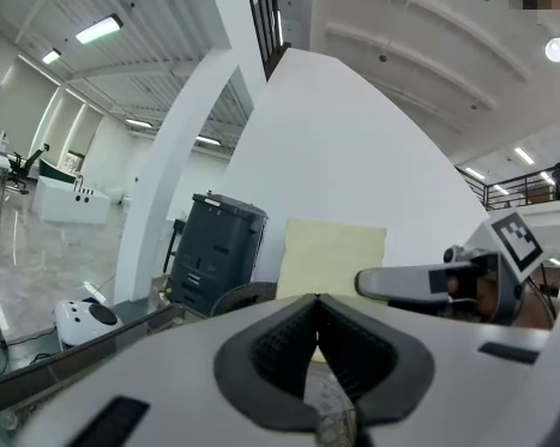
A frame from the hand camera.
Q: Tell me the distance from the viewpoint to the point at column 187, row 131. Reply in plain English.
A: The point at column 187, row 131 appears at a camera distance of 130.6 cm.
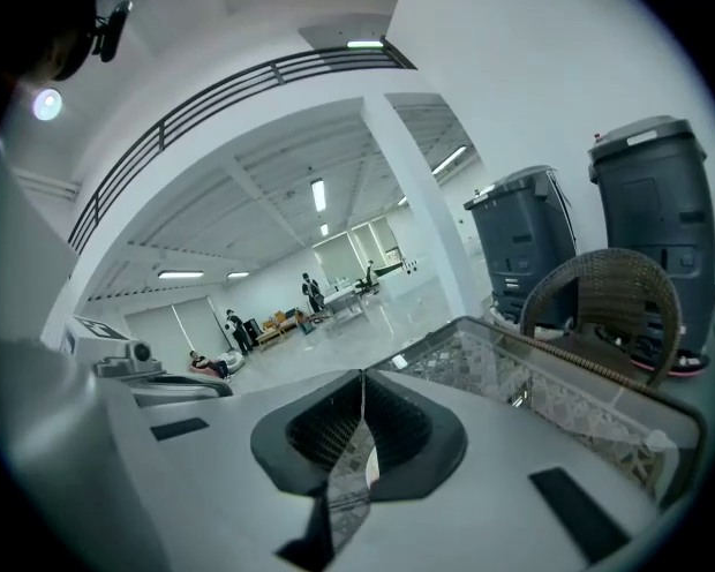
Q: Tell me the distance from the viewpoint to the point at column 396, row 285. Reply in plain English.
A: The point at column 396, row 285 appears at a camera distance of 414.8 cm.
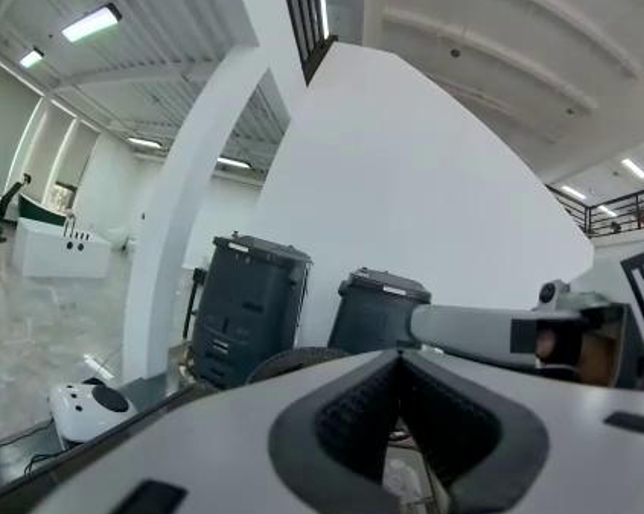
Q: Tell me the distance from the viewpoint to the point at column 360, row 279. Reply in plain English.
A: The point at column 360, row 279 appears at a camera distance of 131.5 cm.
